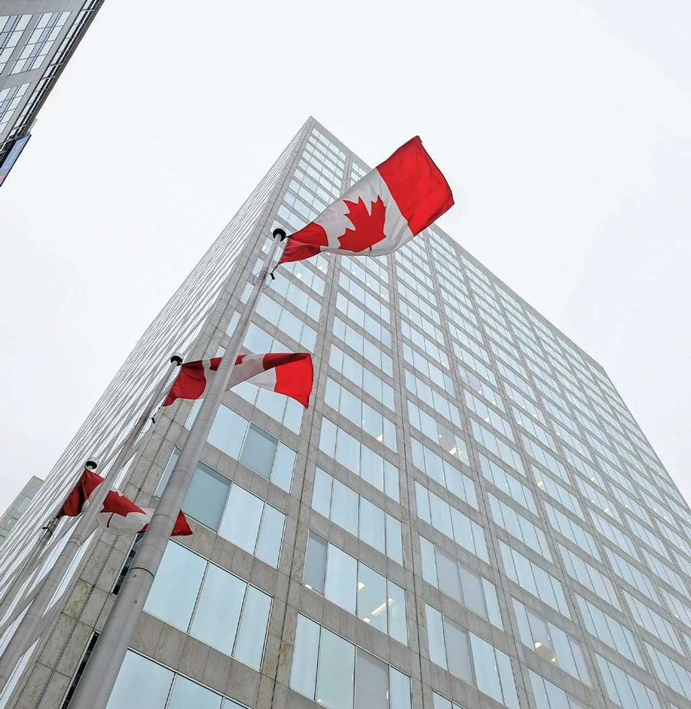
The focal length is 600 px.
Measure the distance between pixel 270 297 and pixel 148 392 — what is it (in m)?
8.54

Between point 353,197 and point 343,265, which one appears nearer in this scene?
point 353,197

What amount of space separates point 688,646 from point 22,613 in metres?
41.8

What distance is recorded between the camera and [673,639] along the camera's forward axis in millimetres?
40719

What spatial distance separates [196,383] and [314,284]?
26.4 meters

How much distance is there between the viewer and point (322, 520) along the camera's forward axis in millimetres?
24359

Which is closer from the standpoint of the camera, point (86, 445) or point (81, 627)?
point (81, 627)

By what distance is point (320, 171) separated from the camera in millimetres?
56219

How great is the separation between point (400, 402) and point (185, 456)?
28.4 m

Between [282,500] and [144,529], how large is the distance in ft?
33.4

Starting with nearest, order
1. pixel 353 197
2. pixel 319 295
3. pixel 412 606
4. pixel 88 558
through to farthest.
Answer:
pixel 353 197 < pixel 88 558 < pixel 412 606 < pixel 319 295

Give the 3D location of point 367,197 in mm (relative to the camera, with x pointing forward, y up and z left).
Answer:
(13766, 3600, -502)

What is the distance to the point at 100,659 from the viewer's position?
264 inches

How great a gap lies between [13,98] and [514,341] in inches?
2080

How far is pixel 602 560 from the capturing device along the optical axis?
42.4 meters

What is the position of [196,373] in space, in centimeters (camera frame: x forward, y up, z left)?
(1299, -41, 322)

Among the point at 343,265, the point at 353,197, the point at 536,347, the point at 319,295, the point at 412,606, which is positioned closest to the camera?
the point at 353,197

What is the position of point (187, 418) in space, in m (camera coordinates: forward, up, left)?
(22.80, -2.43, 6.00)

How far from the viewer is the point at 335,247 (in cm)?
1323

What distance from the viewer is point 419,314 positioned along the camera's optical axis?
2008 inches

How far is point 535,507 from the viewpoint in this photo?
40.9 m

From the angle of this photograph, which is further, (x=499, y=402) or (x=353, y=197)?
(x=499, y=402)

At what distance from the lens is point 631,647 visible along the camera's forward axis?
35688 millimetres
